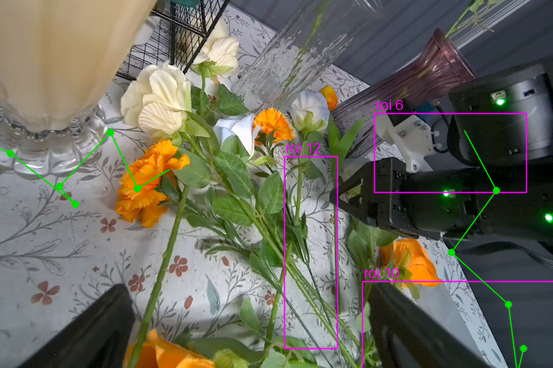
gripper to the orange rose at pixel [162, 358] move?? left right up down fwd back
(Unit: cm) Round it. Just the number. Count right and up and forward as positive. [-5, -7, 1]
